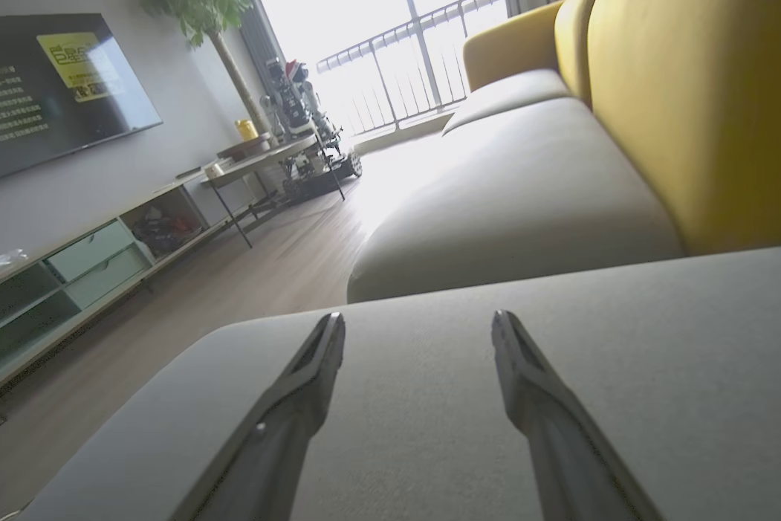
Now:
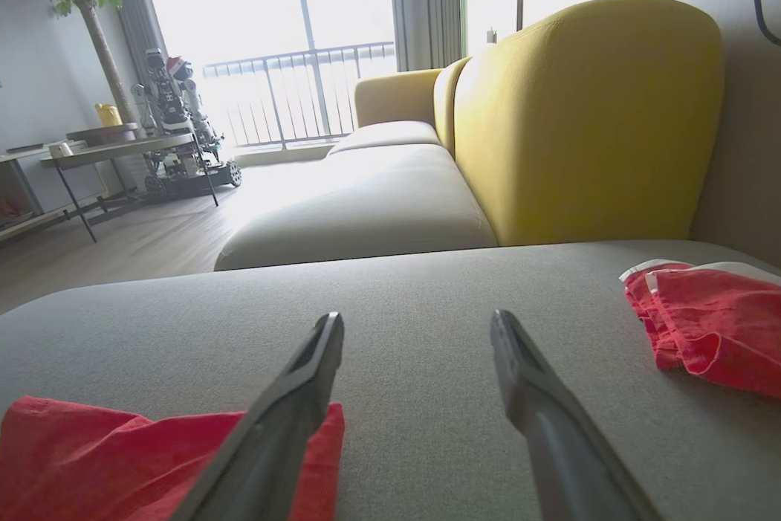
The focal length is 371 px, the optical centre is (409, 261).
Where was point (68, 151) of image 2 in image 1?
[220, 171]
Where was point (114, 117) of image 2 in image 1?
[251, 131]
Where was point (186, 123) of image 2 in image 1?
[309, 124]
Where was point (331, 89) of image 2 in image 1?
[438, 55]
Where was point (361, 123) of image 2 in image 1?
[473, 86]
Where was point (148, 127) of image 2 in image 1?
[279, 134]
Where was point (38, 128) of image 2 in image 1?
[195, 152]
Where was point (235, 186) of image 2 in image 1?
[357, 176]
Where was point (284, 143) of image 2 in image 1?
[397, 122]
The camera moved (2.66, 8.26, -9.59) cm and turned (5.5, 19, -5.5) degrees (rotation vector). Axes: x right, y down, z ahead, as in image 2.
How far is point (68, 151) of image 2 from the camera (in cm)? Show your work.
Same point in image 1: (220, 171)
Lens distortion: too large to triangulate
Estimated depth ≈ 190.6 cm
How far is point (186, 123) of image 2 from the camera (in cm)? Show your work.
Same point in image 1: (309, 124)
Lens distortion: small
Corrected for the turn = (309, 124) rotated by (-5.5, -19, 5.5) degrees = (179, 130)
Disparity in x = 179 - 186 = -7 px, too small to triangulate
Estimated depth ≈ 252.4 cm
